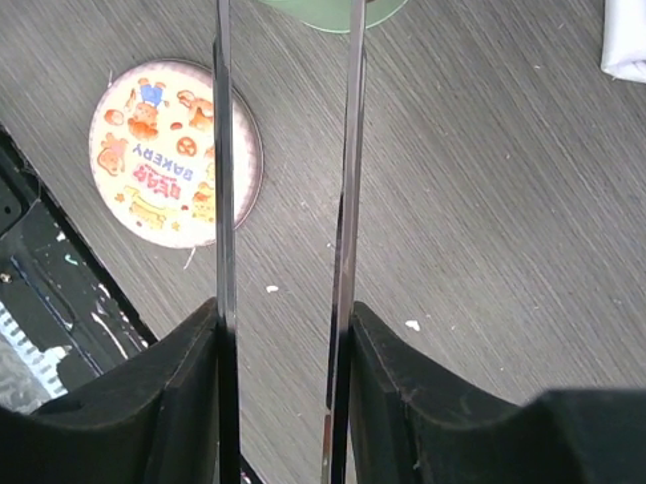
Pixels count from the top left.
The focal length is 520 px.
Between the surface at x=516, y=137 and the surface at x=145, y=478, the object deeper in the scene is the surface at x=516, y=137.
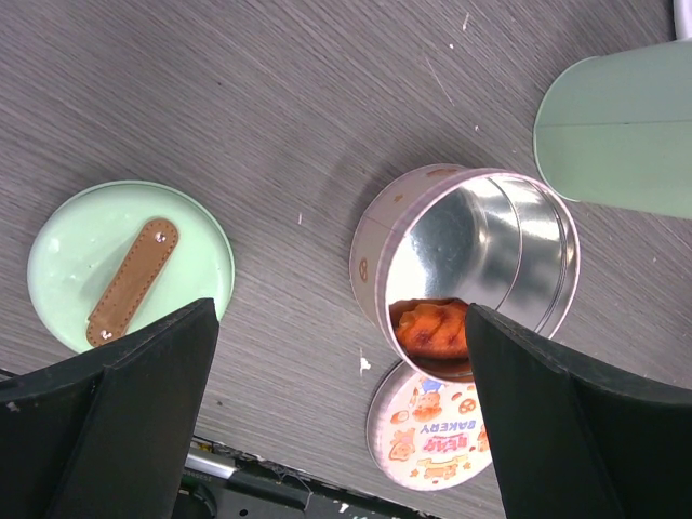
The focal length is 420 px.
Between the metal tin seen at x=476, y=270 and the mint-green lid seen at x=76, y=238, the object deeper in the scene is the metal tin.
